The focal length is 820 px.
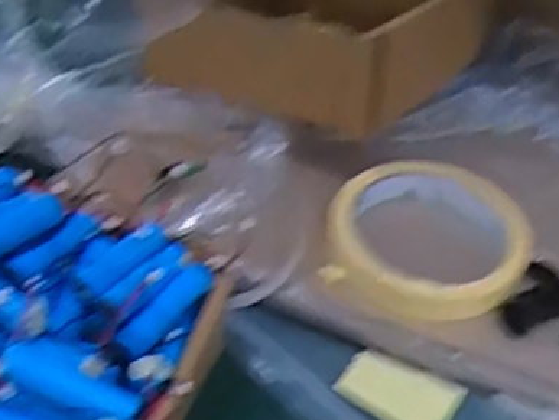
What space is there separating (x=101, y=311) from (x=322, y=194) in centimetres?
15.1

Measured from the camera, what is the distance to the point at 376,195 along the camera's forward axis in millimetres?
440

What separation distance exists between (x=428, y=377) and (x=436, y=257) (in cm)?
9.2

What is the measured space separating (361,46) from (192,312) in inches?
6.00

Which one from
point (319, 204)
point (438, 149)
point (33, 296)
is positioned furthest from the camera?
point (438, 149)

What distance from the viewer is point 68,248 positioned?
340 mm

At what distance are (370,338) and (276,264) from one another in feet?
0.188

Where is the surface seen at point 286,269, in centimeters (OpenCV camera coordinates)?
(0.3, 2.9, 40.1)

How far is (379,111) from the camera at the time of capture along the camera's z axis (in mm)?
419

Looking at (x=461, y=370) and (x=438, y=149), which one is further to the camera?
(x=438, y=149)

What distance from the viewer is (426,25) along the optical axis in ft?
1.371

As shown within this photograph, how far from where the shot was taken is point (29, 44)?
435 millimetres

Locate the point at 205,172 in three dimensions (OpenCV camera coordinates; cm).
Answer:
(-3.9, -2.0, 42.9)

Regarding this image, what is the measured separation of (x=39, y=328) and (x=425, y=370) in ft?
0.596

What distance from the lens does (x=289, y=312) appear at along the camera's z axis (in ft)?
1.314

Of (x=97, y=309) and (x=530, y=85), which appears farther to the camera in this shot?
(x=530, y=85)

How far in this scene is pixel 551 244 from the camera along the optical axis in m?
0.424

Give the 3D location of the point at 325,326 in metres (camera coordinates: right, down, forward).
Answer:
(0.022, 0.057, 0.400)

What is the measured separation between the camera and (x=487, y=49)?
494 mm

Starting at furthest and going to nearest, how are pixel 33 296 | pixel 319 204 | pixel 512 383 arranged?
1. pixel 319 204
2. pixel 512 383
3. pixel 33 296

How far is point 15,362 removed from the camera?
28.6cm

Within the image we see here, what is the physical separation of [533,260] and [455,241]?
4.9 centimetres

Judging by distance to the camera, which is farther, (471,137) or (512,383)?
(471,137)
